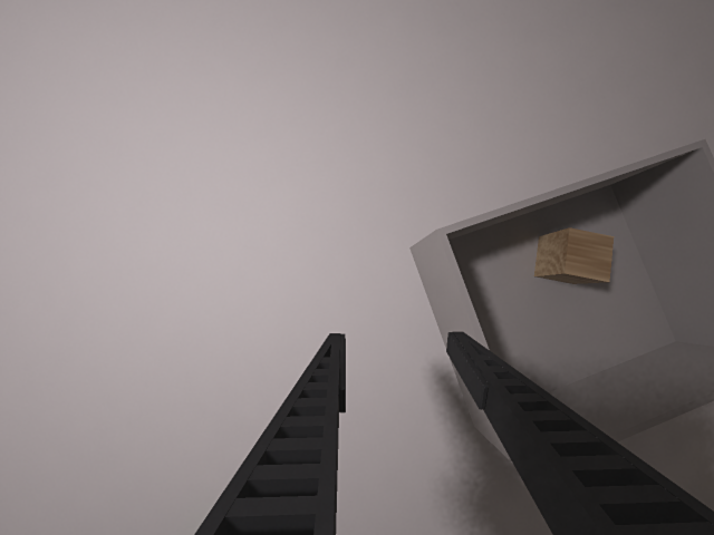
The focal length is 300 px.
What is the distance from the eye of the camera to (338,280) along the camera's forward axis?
0.251m

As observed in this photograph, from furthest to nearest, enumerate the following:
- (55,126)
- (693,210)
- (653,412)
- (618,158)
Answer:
(618,158)
(55,126)
(693,210)
(653,412)

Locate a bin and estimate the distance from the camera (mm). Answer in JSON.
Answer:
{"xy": [592, 332], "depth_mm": 257}

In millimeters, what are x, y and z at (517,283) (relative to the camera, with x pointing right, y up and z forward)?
(136, -14, 257)

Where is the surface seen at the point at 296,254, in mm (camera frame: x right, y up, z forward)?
(-51, 11, 251)

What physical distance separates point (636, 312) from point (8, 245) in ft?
1.706

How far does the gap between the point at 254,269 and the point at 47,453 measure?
203 millimetres

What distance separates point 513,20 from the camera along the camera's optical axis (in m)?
0.284

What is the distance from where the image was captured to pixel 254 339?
0.797 feet

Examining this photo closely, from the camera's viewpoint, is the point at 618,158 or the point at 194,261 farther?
the point at 618,158

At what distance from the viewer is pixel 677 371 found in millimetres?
219

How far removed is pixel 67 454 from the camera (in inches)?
8.94

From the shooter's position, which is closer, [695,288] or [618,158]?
[695,288]

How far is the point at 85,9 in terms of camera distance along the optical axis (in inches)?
10.24

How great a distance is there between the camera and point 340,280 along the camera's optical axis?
0.251 m

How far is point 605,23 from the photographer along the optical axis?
289mm

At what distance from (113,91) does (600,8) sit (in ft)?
1.486

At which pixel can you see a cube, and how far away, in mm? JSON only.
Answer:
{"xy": [575, 256], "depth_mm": 225}

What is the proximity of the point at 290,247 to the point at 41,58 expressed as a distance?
26.3 centimetres
